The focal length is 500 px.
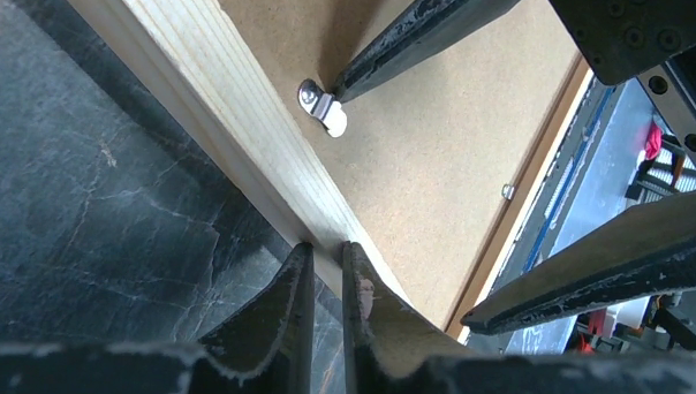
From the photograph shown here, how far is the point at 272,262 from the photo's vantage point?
0.15 m

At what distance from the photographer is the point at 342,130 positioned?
0.484 ft

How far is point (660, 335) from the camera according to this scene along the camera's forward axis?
109.1 centimetres

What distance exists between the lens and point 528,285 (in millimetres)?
129

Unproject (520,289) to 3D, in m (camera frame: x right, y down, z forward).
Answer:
(0.044, 0.024, 0.129)

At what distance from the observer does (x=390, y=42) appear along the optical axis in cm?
12.1

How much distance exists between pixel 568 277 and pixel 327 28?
8.7 centimetres

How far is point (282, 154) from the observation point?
0.11m

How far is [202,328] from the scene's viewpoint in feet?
0.45

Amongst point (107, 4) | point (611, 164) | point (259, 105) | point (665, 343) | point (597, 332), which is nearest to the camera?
point (107, 4)

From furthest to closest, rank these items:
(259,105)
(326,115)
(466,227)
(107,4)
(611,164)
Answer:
(611,164)
(466,227)
(326,115)
(259,105)
(107,4)

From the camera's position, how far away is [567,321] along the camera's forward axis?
2.510ft

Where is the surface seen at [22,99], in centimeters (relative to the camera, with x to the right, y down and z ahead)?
(-5.7, -1.7, 8.4)

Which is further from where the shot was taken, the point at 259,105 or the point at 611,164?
the point at 611,164

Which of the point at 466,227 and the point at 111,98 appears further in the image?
the point at 466,227

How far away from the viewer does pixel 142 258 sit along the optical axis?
0.377ft

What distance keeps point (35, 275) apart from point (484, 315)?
0.10 meters

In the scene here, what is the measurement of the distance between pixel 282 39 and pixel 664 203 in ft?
0.35

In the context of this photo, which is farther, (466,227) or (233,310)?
(466,227)

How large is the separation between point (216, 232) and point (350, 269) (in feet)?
0.13

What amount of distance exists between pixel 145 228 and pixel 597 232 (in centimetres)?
11.9

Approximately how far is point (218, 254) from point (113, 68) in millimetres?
57

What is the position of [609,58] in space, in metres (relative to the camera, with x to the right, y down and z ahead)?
(0.077, -0.041, 0.148)
